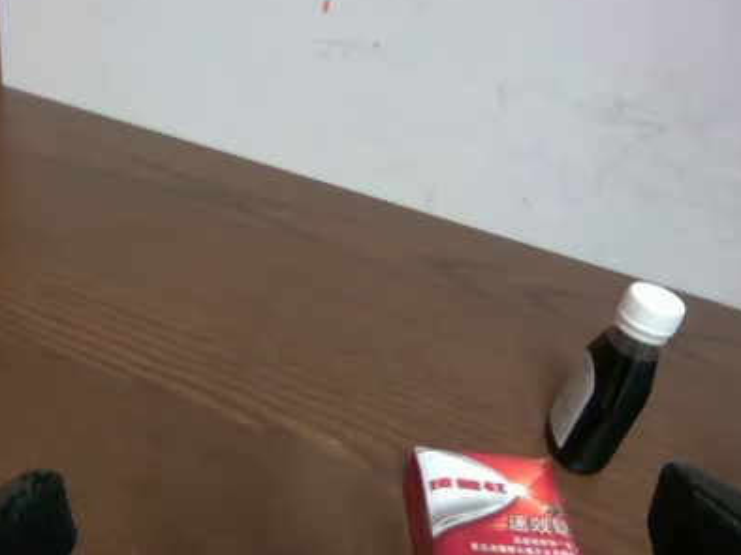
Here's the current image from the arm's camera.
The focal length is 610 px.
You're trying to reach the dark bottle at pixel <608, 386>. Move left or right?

right

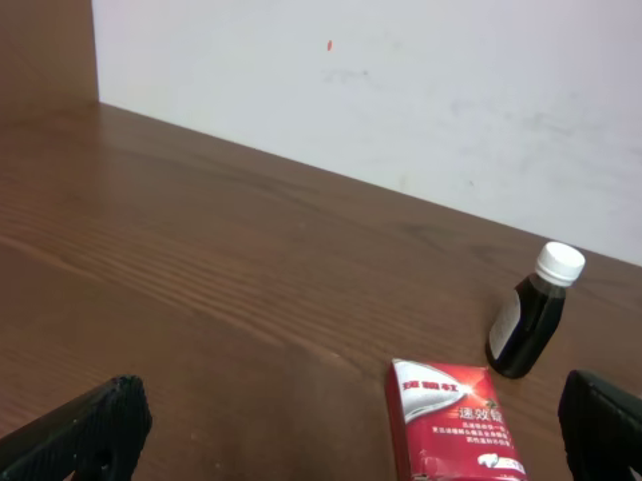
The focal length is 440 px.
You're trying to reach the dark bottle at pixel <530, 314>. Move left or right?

right

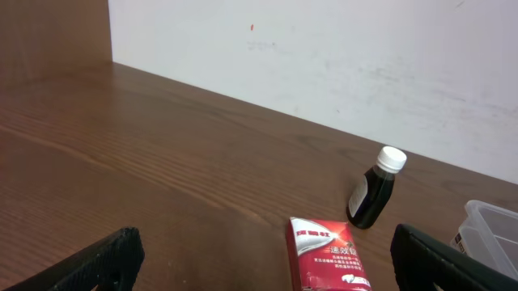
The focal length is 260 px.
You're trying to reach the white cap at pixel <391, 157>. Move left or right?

right

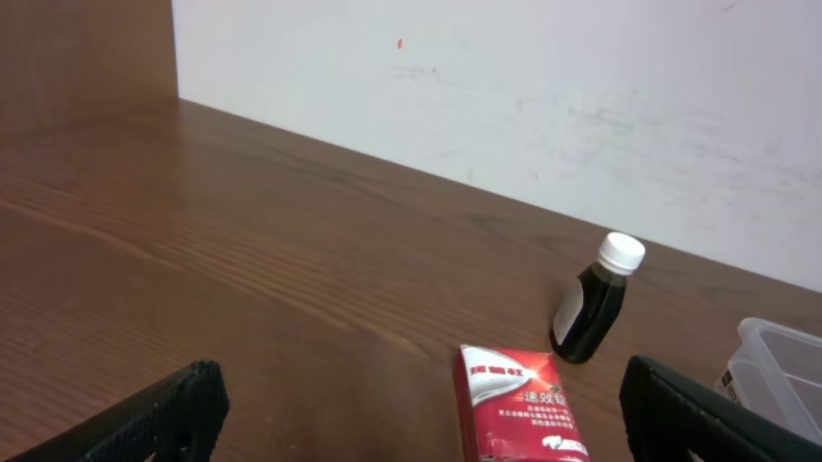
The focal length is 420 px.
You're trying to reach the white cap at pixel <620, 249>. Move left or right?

right

